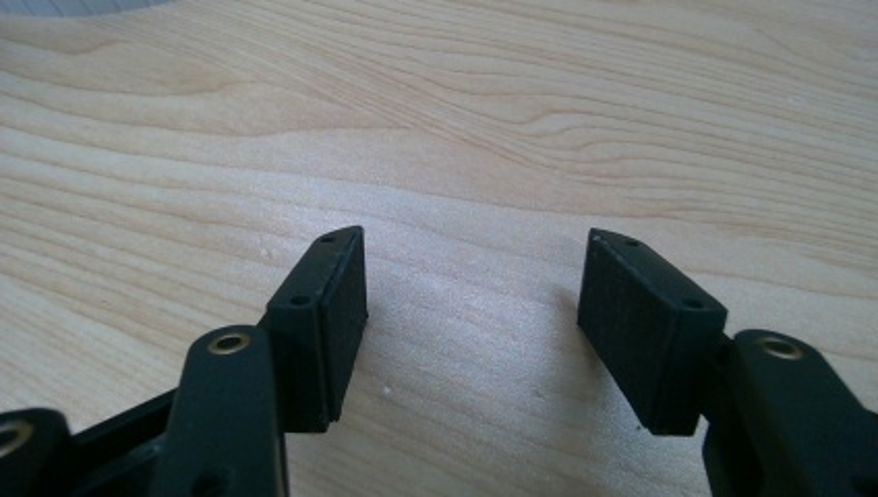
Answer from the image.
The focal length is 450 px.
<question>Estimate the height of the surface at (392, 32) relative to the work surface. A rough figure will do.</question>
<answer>Roughly 0 cm.</answer>
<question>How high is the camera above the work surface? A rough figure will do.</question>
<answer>Roughly 10 cm.</answer>
